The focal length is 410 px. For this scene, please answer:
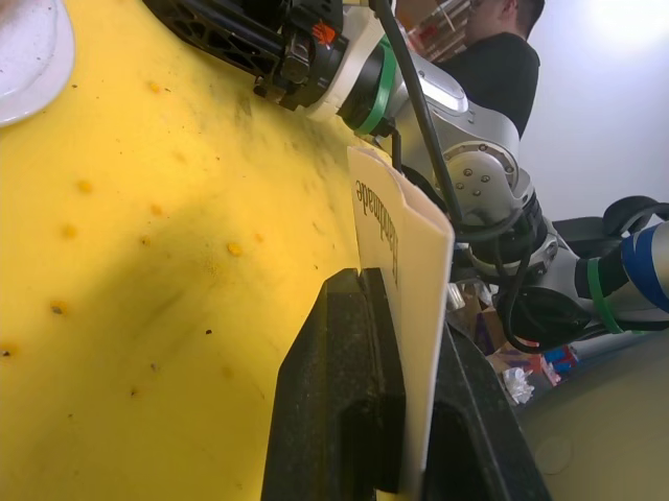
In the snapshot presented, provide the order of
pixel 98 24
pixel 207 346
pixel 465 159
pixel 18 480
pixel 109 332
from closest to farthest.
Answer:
pixel 18 480 < pixel 109 332 < pixel 207 346 < pixel 98 24 < pixel 465 159

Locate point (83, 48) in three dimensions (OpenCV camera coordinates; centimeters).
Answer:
(-9.7, -7.9, 15.5)

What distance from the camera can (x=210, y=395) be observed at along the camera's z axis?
5.10 inches

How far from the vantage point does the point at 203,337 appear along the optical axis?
0.450ft

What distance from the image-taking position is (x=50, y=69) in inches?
4.97

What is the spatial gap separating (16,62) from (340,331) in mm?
127

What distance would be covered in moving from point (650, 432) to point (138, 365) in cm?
19.9

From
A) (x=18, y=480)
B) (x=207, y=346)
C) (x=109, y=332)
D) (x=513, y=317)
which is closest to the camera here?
(x=18, y=480)

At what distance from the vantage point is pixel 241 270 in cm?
16.8

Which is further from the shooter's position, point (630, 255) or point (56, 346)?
point (630, 255)

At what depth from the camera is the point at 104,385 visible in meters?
0.105

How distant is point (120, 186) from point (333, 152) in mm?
177

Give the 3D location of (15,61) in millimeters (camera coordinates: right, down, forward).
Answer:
(-94, -56, 118)

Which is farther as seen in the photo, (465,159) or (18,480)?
(465,159)

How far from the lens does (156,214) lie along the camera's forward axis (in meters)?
0.146

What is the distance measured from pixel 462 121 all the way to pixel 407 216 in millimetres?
207

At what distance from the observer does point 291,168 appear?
0.237 meters

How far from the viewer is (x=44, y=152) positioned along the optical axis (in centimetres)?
12.3

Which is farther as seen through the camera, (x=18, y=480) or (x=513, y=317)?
(x=513, y=317)

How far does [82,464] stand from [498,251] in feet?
0.951

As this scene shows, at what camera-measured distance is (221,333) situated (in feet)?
0.474

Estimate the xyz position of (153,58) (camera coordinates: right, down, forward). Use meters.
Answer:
(-0.083, -0.088, 0.184)

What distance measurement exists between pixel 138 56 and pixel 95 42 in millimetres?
19
